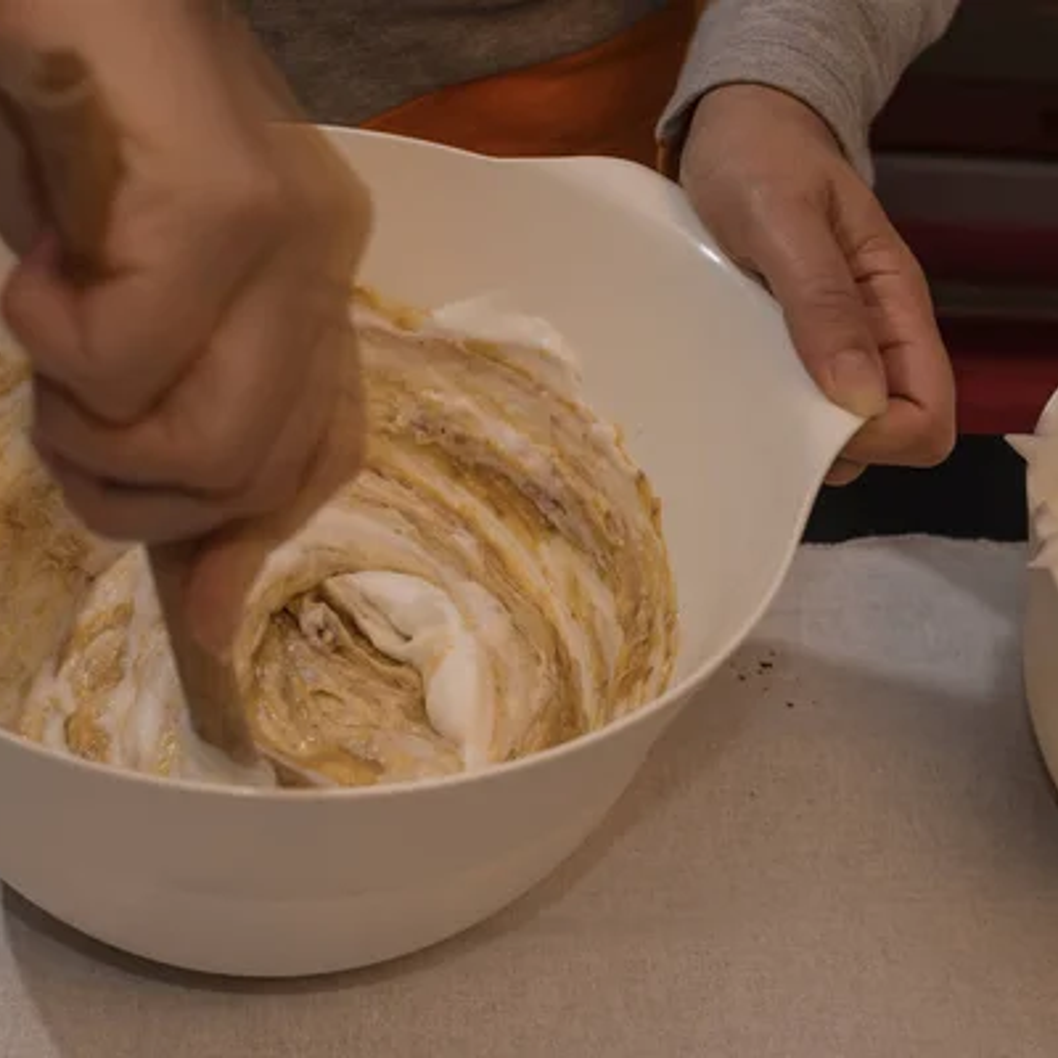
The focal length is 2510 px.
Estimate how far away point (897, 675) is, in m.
0.840
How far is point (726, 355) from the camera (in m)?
0.745
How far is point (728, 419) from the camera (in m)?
0.740
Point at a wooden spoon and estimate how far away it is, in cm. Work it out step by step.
Position in the image: (80, 223)
Endpoints: (43, 54), (239, 763)
Size in pixels = sqrt((239 - 43)^2 + (763 - 54)^2) = 736 px
Actual size ≈ 16.5 cm
Depth = focal length * actual size / size in pixels = 2510 * 16.5 / 736 = 56.3 cm
